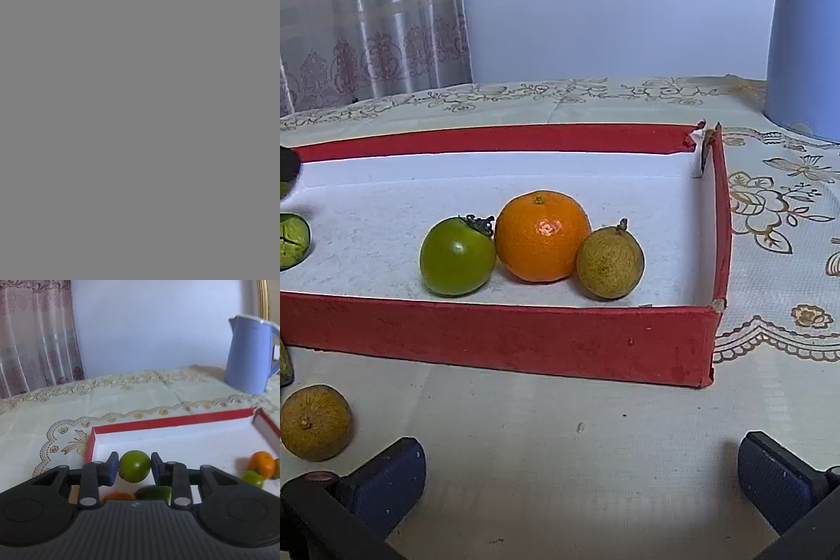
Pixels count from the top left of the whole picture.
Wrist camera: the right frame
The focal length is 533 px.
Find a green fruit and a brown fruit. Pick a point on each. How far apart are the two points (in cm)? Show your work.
Green fruit: at (456, 257), depth ≈ 21.2 cm
Brown fruit: at (610, 263), depth ≈ 20.7 cm
Difference across the image ≈ 6.2 cm
Depth difference = 21.2 - 20.7 = 0.5 cm
Distance = √(difference across the image² + depth difference²) = √(6.2² + 0.5²) = 6.2 cm
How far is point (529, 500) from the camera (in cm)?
14.7
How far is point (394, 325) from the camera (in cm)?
18.1
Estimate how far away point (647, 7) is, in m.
0.955
